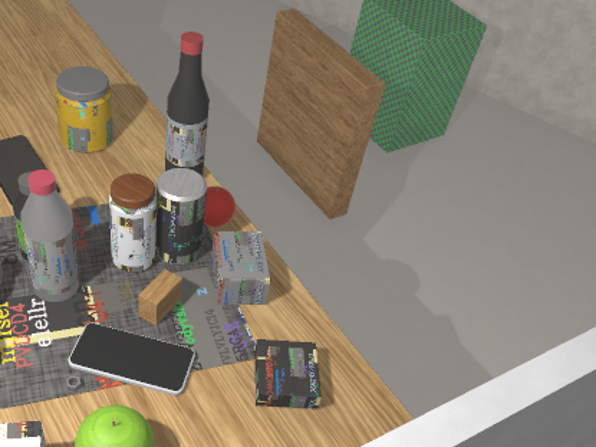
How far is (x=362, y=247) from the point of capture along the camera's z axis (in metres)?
2.418

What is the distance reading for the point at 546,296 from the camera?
239.0 centimetres

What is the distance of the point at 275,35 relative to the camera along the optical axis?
2463 millimetres

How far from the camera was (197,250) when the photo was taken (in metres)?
0.942

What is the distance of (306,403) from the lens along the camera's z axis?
2.617 feet

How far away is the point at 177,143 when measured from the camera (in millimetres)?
1010

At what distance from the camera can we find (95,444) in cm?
64.9

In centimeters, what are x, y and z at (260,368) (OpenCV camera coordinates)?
(-4.5, 17.1, 80.5)

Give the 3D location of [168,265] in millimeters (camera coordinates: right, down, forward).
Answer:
(-179, 57, 939)

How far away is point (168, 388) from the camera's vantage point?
2.567ft

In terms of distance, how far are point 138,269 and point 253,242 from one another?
15.9cm

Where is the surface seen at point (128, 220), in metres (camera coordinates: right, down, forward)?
(-0.212, -0.004, 0.848)

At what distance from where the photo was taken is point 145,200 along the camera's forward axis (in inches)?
33.08
